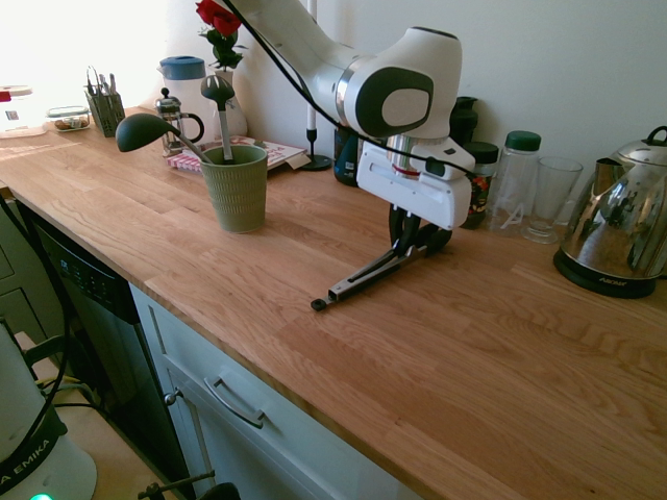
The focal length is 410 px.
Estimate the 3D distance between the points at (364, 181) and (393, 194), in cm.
6.5
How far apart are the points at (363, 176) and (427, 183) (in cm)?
12.9
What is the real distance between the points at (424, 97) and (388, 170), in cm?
15.8
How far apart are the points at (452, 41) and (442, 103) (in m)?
0.074
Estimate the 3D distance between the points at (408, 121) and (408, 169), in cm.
10.3
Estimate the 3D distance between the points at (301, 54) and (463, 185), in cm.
27.9
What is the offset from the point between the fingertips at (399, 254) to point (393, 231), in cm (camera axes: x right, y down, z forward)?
-1.4, -3.9, -2.3
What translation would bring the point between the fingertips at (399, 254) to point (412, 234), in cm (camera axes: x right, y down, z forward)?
1.5, -3.3, -3.4
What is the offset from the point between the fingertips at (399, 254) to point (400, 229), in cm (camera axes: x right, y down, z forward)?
-0.4, -4.2, -3.7
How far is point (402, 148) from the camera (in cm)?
58.3
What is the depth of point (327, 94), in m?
0.541
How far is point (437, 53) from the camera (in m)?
0.510
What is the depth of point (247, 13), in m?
0.408
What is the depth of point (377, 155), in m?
0.656
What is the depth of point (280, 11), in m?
0.483
